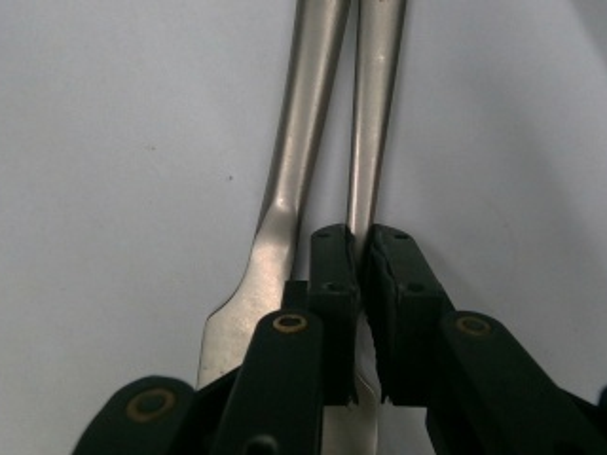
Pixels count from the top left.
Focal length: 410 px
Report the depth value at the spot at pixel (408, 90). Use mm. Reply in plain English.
The depth is 106mm.
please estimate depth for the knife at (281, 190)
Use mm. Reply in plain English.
I'd estimate 103mm.
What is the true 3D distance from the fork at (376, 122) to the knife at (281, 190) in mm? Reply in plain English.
Roughly 28mm in a straight line.
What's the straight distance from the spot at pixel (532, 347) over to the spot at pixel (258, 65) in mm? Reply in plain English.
It comes to 103mm.
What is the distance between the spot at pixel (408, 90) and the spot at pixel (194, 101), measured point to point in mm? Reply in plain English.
The distance is about 55mm.
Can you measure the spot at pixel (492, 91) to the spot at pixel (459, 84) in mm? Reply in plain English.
Estimated: 9mm.
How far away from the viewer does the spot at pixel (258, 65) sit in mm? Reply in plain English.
Close to 106mm.
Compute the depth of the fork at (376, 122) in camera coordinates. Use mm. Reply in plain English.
Roughly 92mm from the viewpoint.
